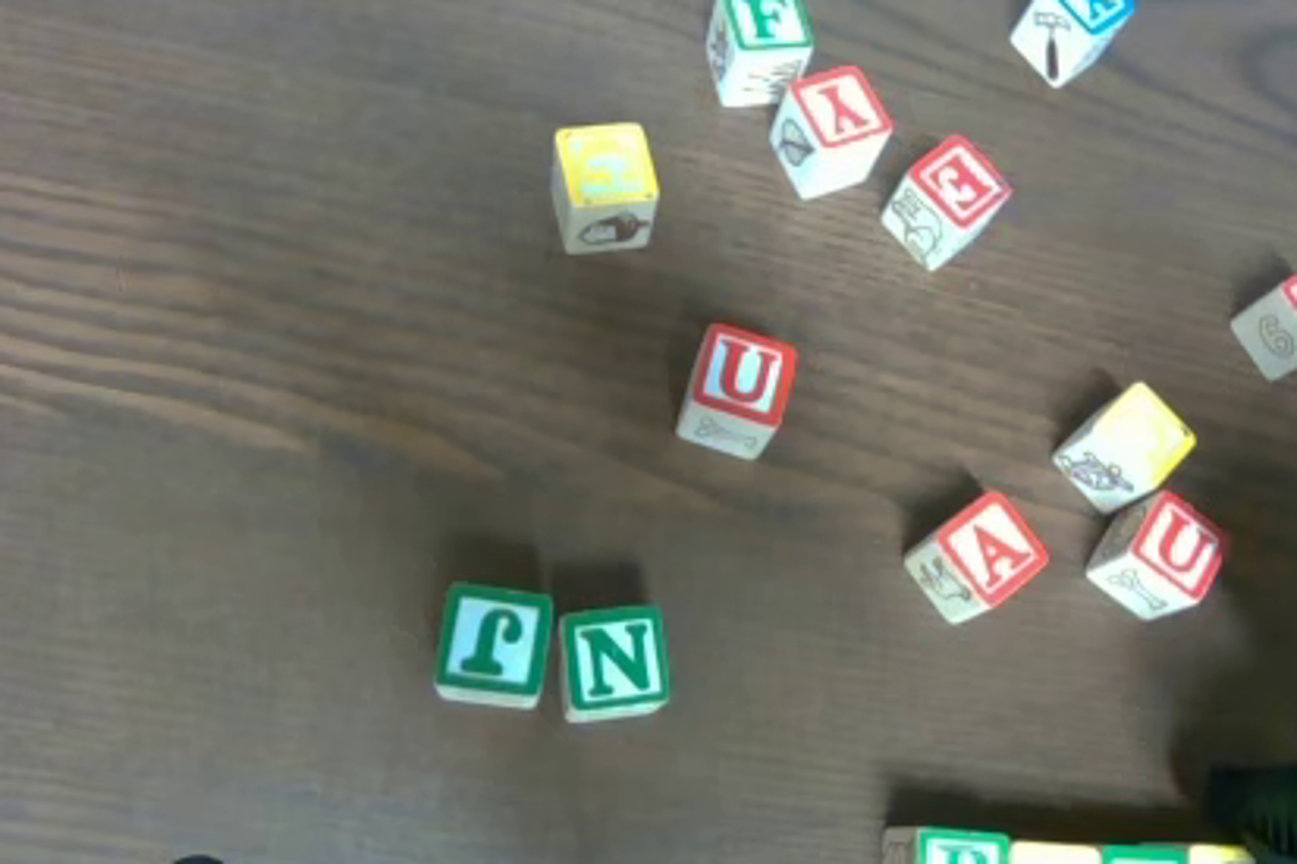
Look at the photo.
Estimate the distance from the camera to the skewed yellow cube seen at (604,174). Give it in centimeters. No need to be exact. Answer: Maybe 34cm.
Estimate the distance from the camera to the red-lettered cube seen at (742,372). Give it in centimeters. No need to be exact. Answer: Maybe 33cm.
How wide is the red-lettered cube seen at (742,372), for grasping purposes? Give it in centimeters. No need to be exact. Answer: 3cm, roughly.
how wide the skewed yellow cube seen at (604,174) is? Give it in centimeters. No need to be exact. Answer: I'd estimate 3cm.
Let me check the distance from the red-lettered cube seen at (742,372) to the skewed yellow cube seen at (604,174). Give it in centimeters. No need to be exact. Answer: Straight line: 8cm.
